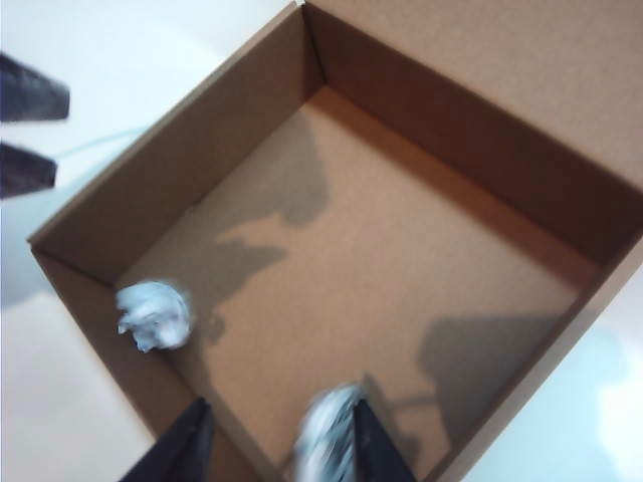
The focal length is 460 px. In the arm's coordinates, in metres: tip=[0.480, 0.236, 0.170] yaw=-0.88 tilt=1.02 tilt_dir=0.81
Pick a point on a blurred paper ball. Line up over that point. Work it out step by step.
Blurred paper ball: pixel (327, 434)
Going straight down, the gripper lands at: (353, 443)
Offset right in the image ≈ -0.010 m
Offset up in the image ≈ 0.002 m
Image right, in the arm's axes = (cos(yaw), sin(yaw)) = (cos(-0.88), sin(-0.88)) = (0.637, -0.771)
Image up, in the arm's axes = (-sin(yaw), cos(yaw)) = (0.771, 0.637)
Move = offset right × image right + offset up × image up = -0.010 × (0.637, -0.771) + 0.002 × (0.771, 0.637) = (-0.005, 0.009) m
New position = tip + move = (0.480, 0.236) + (-0.005, 0.009) = (0.475, 0.245) m
Length of the move = √((-0.005)² + 0.009²) = 0.010 m
Lined up before the move (within 0.02 m)? 0.010 < 0.02, so yes
